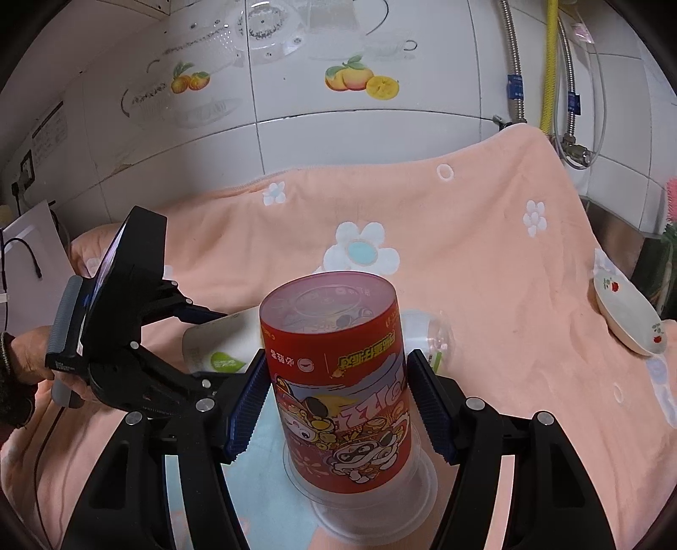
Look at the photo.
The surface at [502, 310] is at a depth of 26.2 cm.
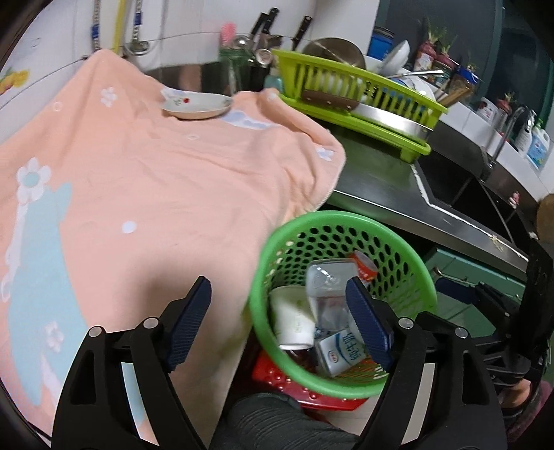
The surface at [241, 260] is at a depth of 21.0 cm.
